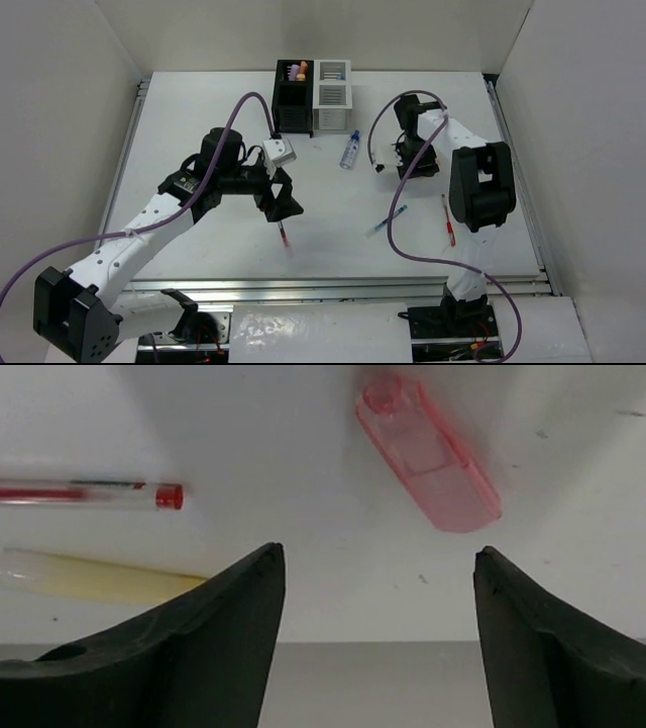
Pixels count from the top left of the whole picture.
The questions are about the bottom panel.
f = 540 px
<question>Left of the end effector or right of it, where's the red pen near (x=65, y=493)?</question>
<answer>left</answer>
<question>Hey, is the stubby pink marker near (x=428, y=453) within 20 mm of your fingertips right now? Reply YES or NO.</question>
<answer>NO</answer>
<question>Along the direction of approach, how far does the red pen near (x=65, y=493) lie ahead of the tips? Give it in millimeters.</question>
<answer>36 mm</answer>
